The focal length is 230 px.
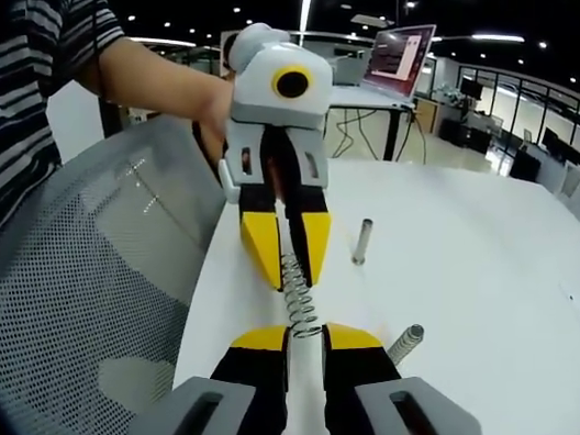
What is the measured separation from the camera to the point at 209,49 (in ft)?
13.475

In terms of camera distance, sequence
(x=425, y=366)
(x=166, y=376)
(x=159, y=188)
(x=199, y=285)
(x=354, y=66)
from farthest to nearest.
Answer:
1. (x=354, y=66)
2. (x=159, y=188)
3. (x=199, y=285)
4. (x=166, y=376)
5. (x=425, y=366)

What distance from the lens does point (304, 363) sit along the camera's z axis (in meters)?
0.169

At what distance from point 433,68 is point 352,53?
79.70 inches

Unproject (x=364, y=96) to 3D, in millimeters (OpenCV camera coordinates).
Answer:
(203, -341, 565)

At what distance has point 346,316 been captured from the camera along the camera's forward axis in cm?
20.7

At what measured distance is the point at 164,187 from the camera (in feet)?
0.918

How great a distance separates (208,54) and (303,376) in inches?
231.89

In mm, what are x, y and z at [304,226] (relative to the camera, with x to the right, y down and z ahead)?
(9, 6, 149)

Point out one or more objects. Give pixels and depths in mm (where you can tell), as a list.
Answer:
- mesh chair (103, 296)
- bare pin (360, 243): 253 mm

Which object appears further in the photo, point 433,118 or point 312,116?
point 433,118

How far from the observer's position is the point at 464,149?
350.6cm

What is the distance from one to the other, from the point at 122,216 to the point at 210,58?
5.648 m

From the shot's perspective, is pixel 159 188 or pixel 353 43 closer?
pixel 159 188

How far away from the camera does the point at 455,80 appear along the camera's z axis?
149.01 inches

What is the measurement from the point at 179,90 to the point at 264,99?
137mm

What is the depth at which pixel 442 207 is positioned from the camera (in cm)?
37.8

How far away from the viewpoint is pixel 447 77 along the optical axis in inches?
151.79
